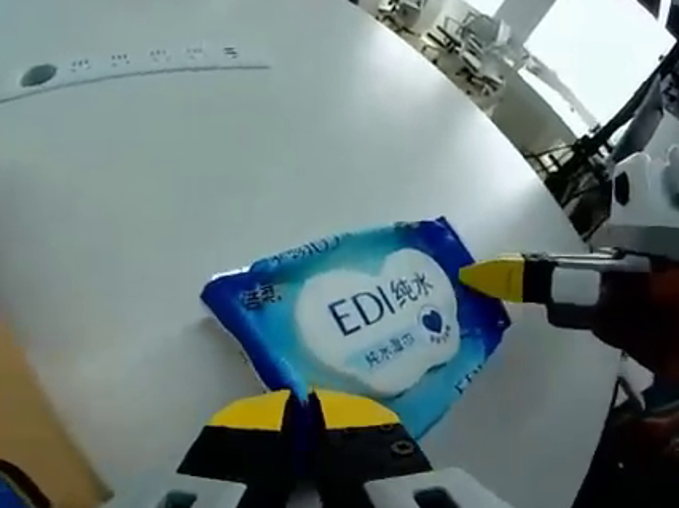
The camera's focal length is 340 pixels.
### Tell me which of the spot at pixel (x=121, y=123) and the spot at pixel (x=361, y=10) sits nearer to the lens.
The spot at pixel (x=121, y=123) sits closer.

### Find which of the spot at pixel (x=66, y=413) and the spot at pixel (x=402, y=446) lies farther from the camera.
The spot at pixel (x=66, y=413), it's more distant.

### The spot at pixel (x=472, y=8) is how far from the camera?
Around 133.8 inches.

### Give me the range from the camera to the spot at pixel (x=389, y=247).
Looks like 8.0 inches.

